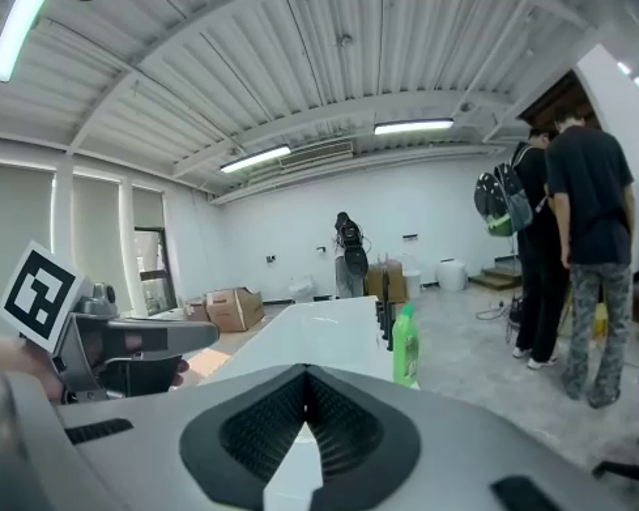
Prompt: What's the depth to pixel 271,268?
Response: about 403.0cm

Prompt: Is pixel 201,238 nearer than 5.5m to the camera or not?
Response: yep

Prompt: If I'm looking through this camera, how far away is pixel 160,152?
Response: about 223.4cm

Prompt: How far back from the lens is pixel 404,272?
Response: about 311.1cm

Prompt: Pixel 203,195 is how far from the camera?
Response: about 371.1cm

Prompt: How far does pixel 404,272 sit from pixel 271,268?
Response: about 256.9cm

